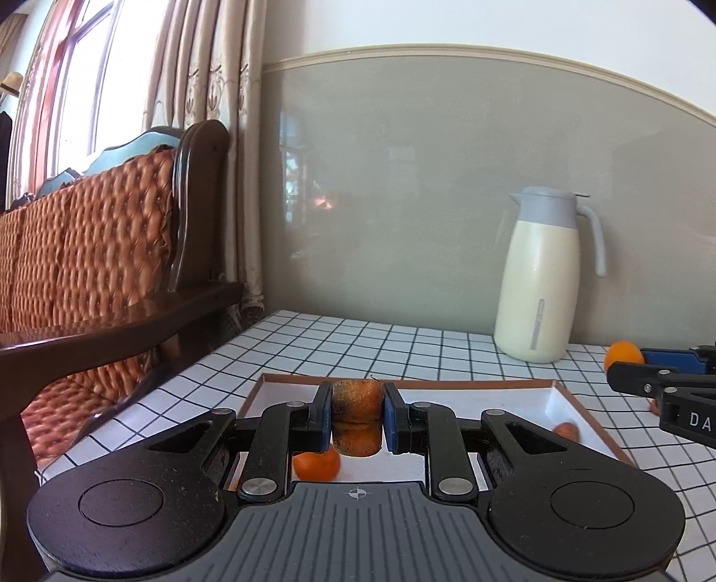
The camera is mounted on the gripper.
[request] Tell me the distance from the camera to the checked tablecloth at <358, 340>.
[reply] The checked tablecloth at <358, 340> sits about 55.7 cm away.
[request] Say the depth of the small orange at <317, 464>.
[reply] Around 24.1 cm.
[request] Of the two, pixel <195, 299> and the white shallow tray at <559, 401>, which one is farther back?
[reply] Farther: pixel <195, 299>
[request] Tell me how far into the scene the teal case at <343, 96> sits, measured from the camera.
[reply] I don't see a teal case.
